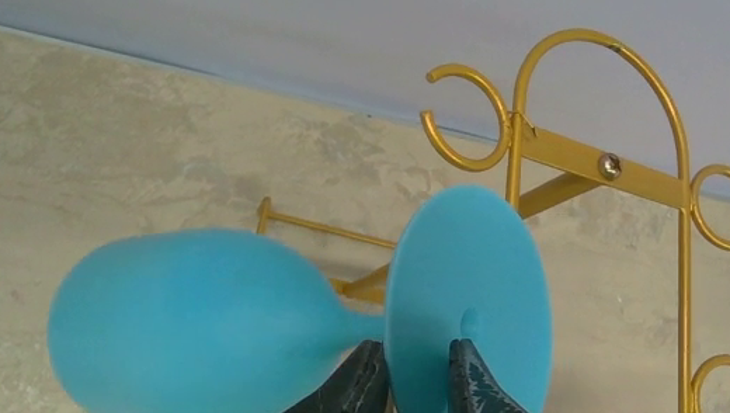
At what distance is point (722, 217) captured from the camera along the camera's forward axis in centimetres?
71.3

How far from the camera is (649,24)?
41.5 centimetres

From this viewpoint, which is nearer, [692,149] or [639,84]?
[639,84]

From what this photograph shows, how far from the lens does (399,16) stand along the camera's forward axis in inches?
17.20

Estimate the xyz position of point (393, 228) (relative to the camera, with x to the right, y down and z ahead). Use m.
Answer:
(0.027, 0.020, 0.542)

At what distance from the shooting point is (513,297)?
159 mm

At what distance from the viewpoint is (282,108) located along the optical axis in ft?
1.759

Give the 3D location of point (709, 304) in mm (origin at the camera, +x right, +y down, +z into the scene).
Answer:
(410, 115, 662)

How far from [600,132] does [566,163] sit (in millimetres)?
424

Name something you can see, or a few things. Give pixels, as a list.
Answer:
- wine glass rack (608,166)

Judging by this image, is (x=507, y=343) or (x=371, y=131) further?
(x=371, y=131)

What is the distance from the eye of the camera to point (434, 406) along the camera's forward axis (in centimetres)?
13.0

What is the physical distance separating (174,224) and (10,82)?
146mm

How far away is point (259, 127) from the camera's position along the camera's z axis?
0.524 metres

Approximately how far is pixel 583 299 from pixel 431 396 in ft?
1.688

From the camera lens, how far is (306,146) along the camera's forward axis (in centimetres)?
53.4

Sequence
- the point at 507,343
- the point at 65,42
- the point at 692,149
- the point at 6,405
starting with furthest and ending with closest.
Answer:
1. the point at 692,149
2. the point at 65,42
3. the point at 6,405
4. the point at 507,343

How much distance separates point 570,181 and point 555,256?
0.392 meters
